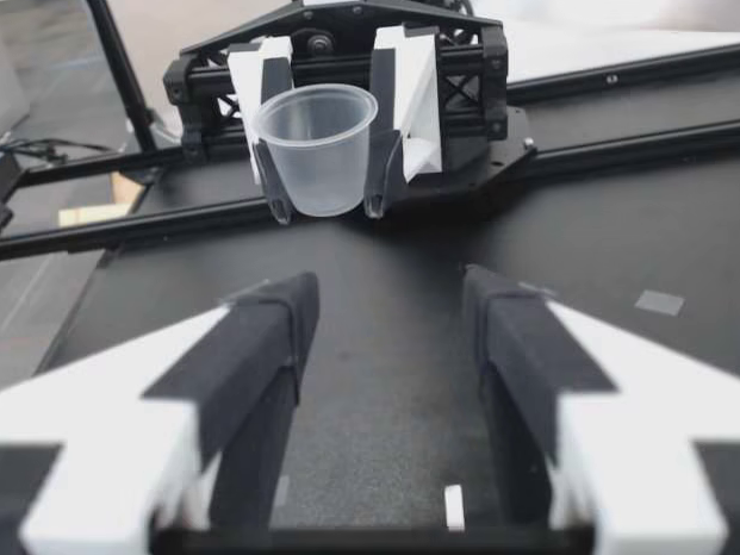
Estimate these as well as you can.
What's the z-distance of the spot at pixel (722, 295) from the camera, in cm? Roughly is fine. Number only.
52
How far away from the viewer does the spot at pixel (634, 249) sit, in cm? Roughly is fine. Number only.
59
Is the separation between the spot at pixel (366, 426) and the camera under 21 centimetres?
No
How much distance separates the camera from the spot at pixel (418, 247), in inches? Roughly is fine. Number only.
26
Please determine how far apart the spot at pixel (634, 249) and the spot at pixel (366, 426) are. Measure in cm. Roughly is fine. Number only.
26
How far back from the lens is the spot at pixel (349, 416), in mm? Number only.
492
